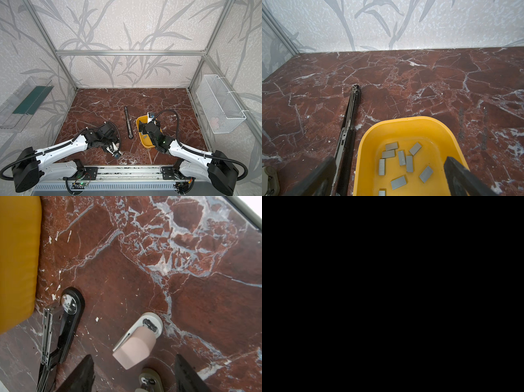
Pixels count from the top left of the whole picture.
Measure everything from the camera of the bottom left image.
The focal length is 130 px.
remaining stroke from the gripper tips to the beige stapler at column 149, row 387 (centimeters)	3
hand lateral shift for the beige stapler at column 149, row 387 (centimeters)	right by 2
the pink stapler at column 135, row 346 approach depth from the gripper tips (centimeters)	2
